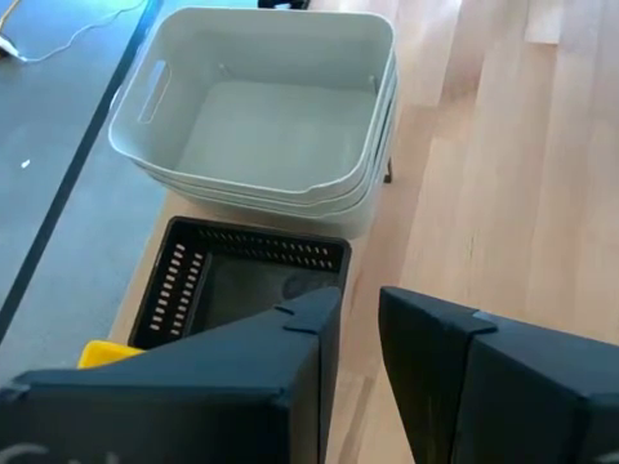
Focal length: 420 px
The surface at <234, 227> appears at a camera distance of 352mm.
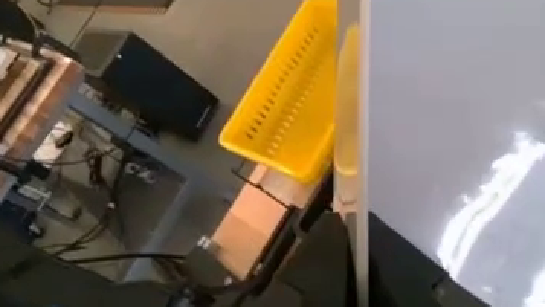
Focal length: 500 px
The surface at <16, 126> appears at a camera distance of 1358mm.
